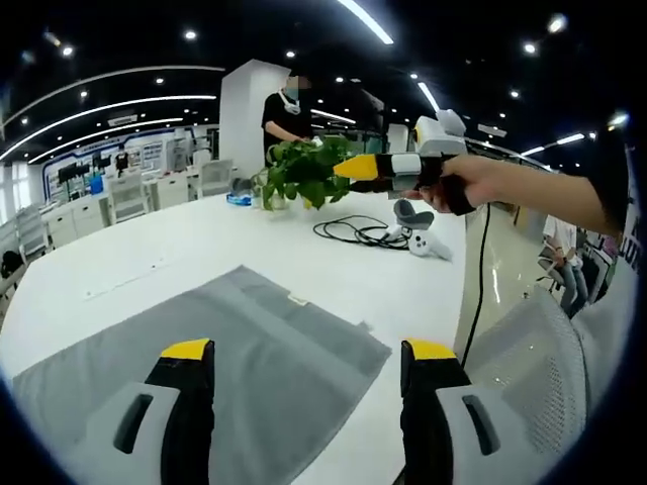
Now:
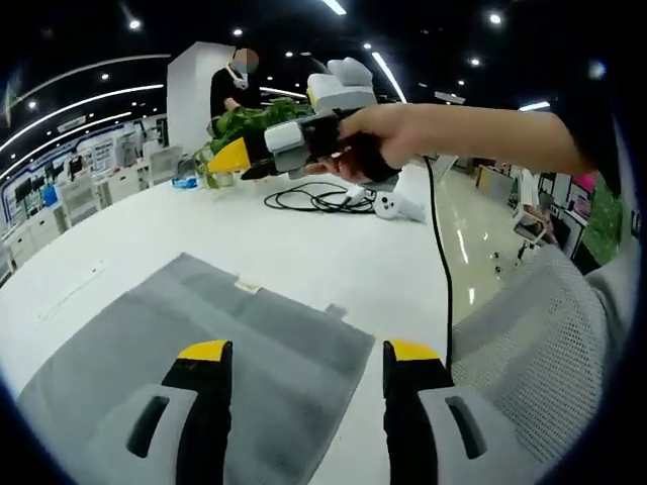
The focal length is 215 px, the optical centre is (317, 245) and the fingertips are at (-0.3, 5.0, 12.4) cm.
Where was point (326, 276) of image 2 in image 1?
[361, 299]
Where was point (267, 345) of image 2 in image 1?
[309, 344]
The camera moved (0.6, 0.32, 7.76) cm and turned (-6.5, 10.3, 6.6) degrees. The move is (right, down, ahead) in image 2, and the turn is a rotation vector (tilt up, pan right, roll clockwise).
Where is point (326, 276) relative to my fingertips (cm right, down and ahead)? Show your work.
Match in image 1: (361, 299)
Lens distortion: small
Corrected for the turn = (361, 299) rotated by (6.5, -10.3, -6.6) degrees = (326, 270)
Parallax in y = 270 - 276 = -6 px, too small to triangulate
Estimated depth ~ 31.3 cm
Right of the camera = (x - centre x) * depth / focal length = (326 - 317) * 31.3 / 215 = 1.3 cm
Down from the camera = (y - centre y) * depth / focal length = (276 - 245) * 31.3 / 215 = 4.5 cm
Offset = (right, down, depth) - fingertips = (1.3, 4.5, 31.3) - (-0.3, 5.0, 12.4) = (1.6, -0.5, 18.9) cm
Is that point where the fingertips would close? no
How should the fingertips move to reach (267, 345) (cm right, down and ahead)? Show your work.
Match in image 1: (309, 344)
Lens distortion: small
Corrected for the turn = (309, 344) rotated by (6.5, -10.3, -6.6) degrees = (281, 320)
Parallax in y = 320 - 345 = -25 px
Pixels from centre = 320 - 245 = 75 px
Depth = (focal length * move down - pixels from centre * move ahead) / parallax = (215 * 0.32 - 75 * 7.76) / (-25) = (68.8 - 582) / (-25) = -513.2 / (-25) = 20.5 cm
Right of the camera ~ -5.3 cm
Down from the camera ~ 10.4 cm
Offset = (right, down, depth) - fingertips = (-5.3, 10.4, 20.5) - (-0.3, 5.0, 12.4) = (-5.0, 5.4, 8.1) cm
Is that point where the fingertips would close? no
